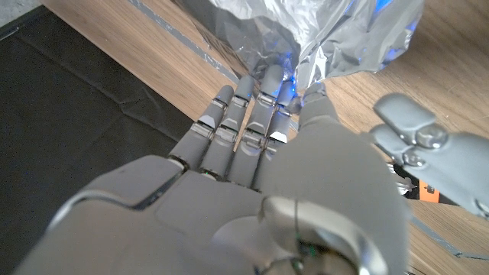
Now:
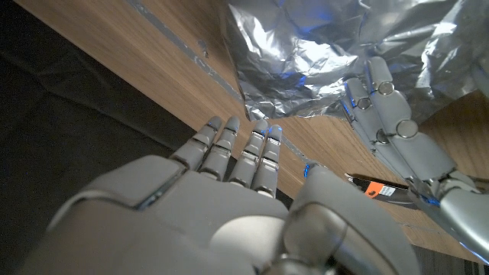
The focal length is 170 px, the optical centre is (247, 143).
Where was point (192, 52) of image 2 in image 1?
[202, 51]
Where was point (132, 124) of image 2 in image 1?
[172, 136]
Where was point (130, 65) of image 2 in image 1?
[172, 85]
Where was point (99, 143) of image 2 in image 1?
[147, 149]
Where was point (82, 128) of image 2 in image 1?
[138, 138]
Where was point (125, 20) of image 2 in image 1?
[163, 43]
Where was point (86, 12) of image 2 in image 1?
[145, 49]
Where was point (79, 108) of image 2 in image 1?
[138, 124]
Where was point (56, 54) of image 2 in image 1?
[132, 89]
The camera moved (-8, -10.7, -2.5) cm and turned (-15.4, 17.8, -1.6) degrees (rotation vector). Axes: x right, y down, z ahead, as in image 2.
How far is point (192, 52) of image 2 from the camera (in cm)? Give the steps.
Match in image 1: (202, 51)
Lens distortion: small, but non-square pixels can throw off triangulation
Estimated depth ~ 23.9 cm
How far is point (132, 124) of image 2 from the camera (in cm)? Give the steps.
Match in image 1: (172, 136)
Lens distortion: small
Corrected for the turn = (172, 136) rotated by (15.4, -17.8, 1.6) degrees = (89, 77)
Parallax in y = 77 - 124 = -47 px
Pixels from centre = 77 - 143 = -66 px
Depth = (focal length * move down - pixels from centre * move ahead) / parallax = (170 * (-10.7) - (-66) * (-2.5)) / (-47) = (-1819 - 165) / (-47) = -1984 / (-47) = 42.2 cm
